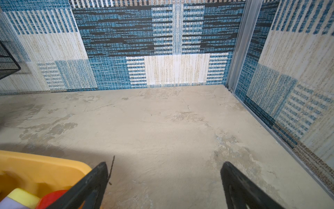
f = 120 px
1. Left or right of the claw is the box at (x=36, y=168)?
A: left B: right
A
